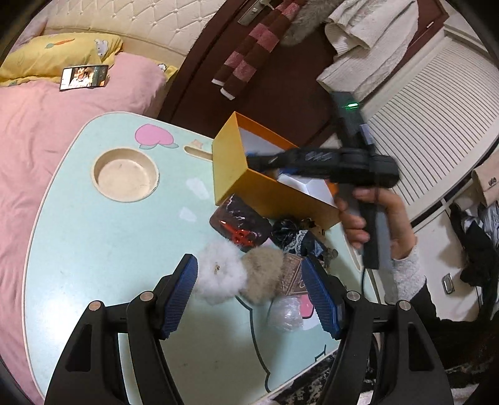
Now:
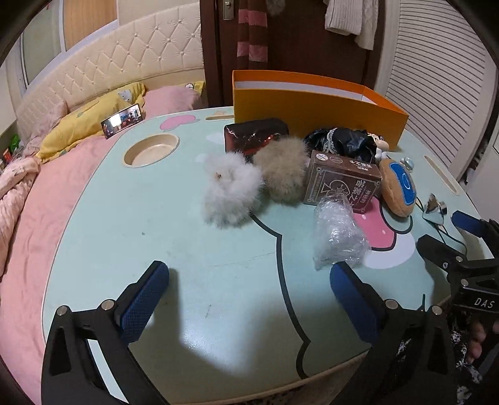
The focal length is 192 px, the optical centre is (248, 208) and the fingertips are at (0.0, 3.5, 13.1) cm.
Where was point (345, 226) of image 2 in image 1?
[296, 311]
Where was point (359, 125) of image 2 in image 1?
[312, 215]
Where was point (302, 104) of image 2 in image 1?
[287, 198]
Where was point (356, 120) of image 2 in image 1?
[313, 212]
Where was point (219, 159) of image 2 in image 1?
[219, 244]
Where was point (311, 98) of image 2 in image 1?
[295, 194]
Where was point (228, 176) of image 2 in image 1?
[223, 269]
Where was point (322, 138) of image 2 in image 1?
[291, 233]
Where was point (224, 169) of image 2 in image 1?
[222, 261]
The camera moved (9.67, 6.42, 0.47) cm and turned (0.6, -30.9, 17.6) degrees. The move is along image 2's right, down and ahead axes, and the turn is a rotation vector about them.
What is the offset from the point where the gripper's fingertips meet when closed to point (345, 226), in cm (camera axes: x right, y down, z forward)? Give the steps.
Same point in image 1: (296, 311)
Lens distortion: too large to triangulate
Depth ≈ 10.8 cm
Right of the camera ≈ 6.1 cm
Down from the camera ≈ 1.1 cm
Offset = (right, down, depth) − fingertips = (6.1, 1.1, 10.8) − (0.0, 3.5, 13.1) = (6.1, -2.4, -2.3) cm
Between the fingers? no
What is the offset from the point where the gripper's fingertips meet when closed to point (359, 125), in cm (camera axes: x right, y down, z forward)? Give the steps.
Same point in image 1: (312, 215)
Lens distortion: too large to triangulate
Depth ≈ 19.2 cm
Right of the camera ≈ 13.8 cm
Down from the camera ≈ -10.3 cm
Offset = (right, down, depth) − fingertips = (13.8, -10.3, 19.2) − (0.0, 3.5, 13.1) = (13.8, -13.8, 6.1) cm
Between the fingers? no
